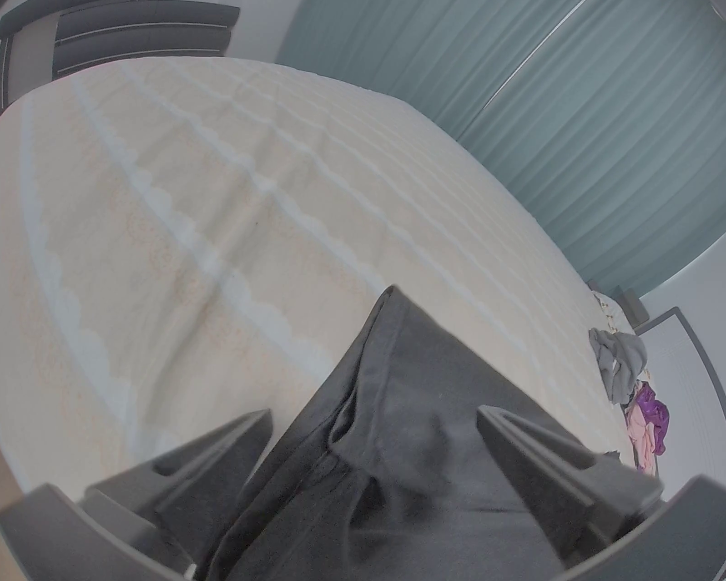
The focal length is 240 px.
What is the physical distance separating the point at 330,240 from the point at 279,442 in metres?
0.134

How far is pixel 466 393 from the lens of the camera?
0.145 meters

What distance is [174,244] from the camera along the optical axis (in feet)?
0.362

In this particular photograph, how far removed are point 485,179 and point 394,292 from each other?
0.783 metres

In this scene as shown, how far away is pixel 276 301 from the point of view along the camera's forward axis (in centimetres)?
12.6

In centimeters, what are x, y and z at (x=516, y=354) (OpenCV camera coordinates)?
(16.4, 6.7, 21.6)

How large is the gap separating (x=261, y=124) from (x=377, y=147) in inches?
7.17

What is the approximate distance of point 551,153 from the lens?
1005mm

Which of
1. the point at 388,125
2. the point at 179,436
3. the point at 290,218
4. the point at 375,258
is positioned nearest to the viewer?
the point at 179,436

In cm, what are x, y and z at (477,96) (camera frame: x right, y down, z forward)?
(64.8, -113.5, 103.9)

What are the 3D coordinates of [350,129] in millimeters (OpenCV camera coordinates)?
(-22, -250, 326)

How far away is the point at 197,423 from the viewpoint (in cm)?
7.7

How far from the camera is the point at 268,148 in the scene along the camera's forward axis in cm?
19.9

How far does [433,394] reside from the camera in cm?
13.4

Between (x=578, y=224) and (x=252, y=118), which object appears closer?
(x=252, y=118)

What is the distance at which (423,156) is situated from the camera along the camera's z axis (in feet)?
1.422

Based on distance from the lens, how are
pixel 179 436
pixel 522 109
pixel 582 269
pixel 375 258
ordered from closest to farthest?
pixel 179 436 < pixel 375 258 < pixel 522 109 < pixel 582 269

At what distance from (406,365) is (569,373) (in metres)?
0.330

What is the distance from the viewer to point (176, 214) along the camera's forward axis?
0.392 feet

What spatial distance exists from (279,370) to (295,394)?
0.045ft

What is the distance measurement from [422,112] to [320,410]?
167.3cm
